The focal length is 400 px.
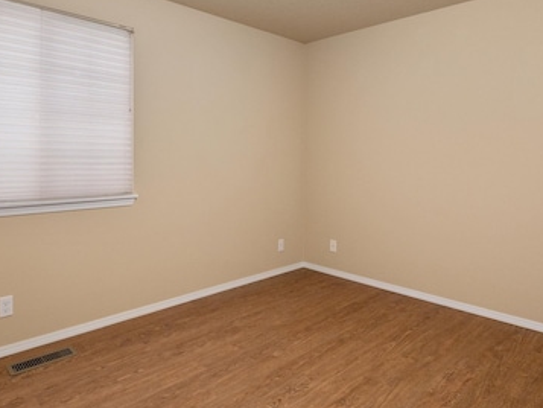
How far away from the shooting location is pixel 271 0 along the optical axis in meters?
3.15

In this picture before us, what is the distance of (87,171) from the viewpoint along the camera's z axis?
281 cm

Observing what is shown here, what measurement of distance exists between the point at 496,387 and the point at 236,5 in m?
3.23

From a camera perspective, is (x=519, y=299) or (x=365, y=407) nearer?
(x=365, y=407)

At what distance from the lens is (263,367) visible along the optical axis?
2.58m

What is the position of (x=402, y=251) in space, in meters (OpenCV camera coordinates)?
(1.21, 0.42, 3.91)

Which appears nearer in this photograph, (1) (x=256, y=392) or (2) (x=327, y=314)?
(1) (x=256, y=392)

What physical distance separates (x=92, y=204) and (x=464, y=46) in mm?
3243

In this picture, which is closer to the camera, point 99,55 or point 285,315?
point 99,55

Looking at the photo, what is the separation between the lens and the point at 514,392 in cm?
241

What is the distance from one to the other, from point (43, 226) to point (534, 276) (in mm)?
3558

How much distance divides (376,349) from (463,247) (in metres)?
1.28

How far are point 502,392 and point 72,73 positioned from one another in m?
3.28

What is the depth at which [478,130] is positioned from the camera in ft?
11.0

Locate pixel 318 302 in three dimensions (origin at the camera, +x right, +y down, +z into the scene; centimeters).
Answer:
(40, 83, 369)

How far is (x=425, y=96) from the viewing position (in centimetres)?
359

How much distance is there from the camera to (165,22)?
3134 millimetres

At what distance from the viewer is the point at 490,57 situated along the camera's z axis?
320cm

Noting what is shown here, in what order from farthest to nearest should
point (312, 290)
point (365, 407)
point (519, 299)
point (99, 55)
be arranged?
point (312, 290) > point (519, 299) > point (99, 55) > point (365, 407)

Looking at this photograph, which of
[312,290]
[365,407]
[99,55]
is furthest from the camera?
[312,290]

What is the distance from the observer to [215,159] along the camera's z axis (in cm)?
369

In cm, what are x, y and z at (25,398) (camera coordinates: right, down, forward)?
(-131, 101, 217)

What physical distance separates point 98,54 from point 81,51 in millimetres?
120
